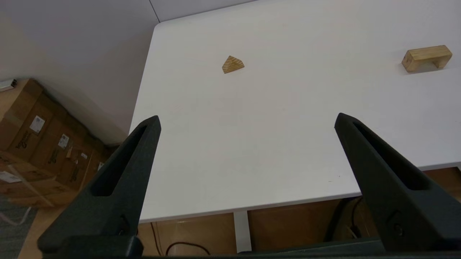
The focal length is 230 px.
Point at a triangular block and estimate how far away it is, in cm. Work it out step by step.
Position in the image: (232, 65)
Opposite edges: (222, 66), (240, 60)
Size in the image = √((240 − 222)² + (66 − 60)²) = 19 px
Physical size ≈ 4.4 cm
Distance = focal length × physical size ÷ size in the image = 230 × 4.4 ÷ 19 = 53.3 cm
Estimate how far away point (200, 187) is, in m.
0.38
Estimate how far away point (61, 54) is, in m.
0.79
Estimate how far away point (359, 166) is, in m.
0.10
